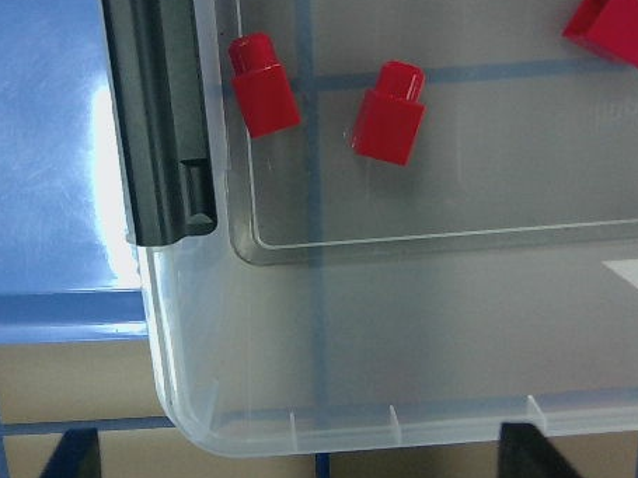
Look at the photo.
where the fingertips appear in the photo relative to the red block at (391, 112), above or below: Below
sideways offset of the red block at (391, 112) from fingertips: Right: 0.07m
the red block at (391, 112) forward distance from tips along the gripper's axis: 0.23m
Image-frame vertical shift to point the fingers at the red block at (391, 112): Up
